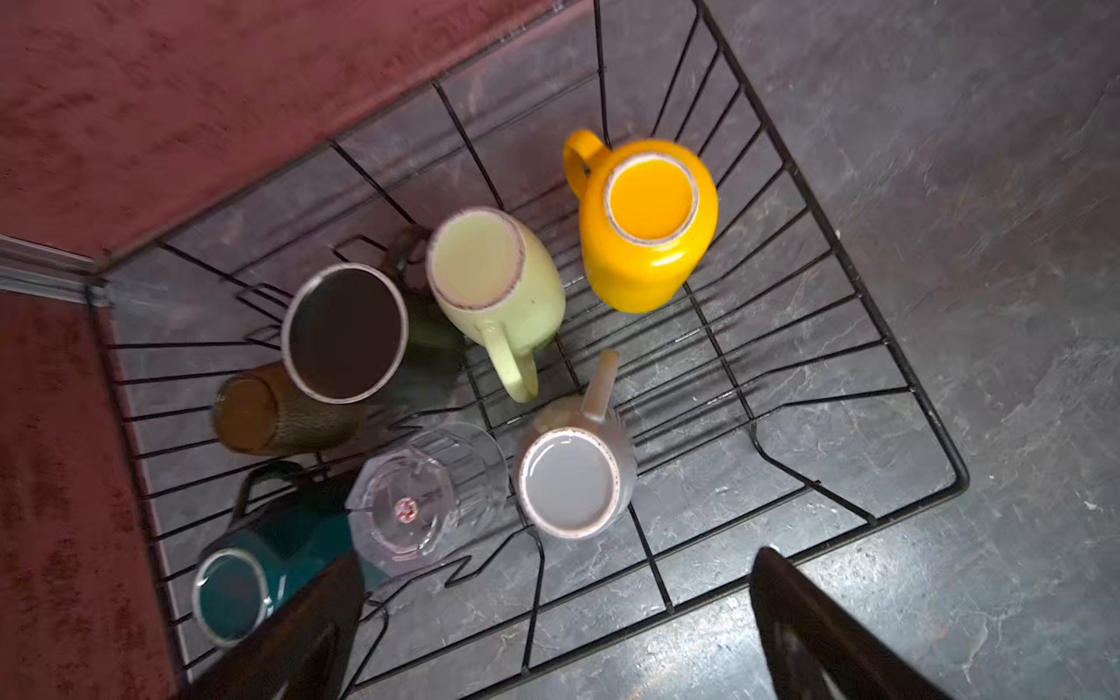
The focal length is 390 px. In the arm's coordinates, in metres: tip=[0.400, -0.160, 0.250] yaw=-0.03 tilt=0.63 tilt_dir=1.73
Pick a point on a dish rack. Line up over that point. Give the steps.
Dish rack: at (706, 368)
Where the gripper would land: (585, 484)
Offset right in the image ≈ 0.093 m
Offset up in the image ≈ 0.067 m
Image right, in the arm's axes = (cos(yaw), sin(yaw)) = (cos(-0.03), sin(-0.03)) = (1.000, -0.030)
Image up, in the arm's axes = (-sin(yaw), cos(yaw)) = (0.030, 1.000)
Move = offset right × image right + offset up × image up = 0.093 × (1.000, -0.030) + 0.067 × (0.030, 1.000) = (0.095, 0.064) m
Goal = tip + move = (0.400, -0.160) + (0.095, 0.064) = (0.495, -0.096) m
Length of the move = √(0.095² + 0.064²) = 0.115 m
Lined up before moving (within 0.02 m)? 0.115 ≥ 0.02, so no
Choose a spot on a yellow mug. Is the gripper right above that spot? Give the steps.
Yellow mug: at (647, 195)
Where the gripper would land: (585, 484)
Offset right in the image ≈ 0.038 m
Offset up in the image ≈ 0.147 m
Image right, in the arm's axes = (cos(yaw), sin(yaw)) = (cos(-0.03), sin(-0.03)) = (1.000, -0.030)
Image up, in the arm's axes = (-sin(yaw), cos(yaw)) = (0.030, 1.000)
Move = offset right × image right + offset up × image up = 0.038 × (1.000, -0.030) + 0.147 × (0.030, 1.000) = (0.042, 0.146) m
Goal = tip + move = (0.400, -0.160) + (0.042, 0.146) = (0.442, -0.014) m
Length of the move = √(0.042² + 0.146²) = 0.152 m
Lined up (within 0.02 m)? 0.152 ≥ 0.02, so no
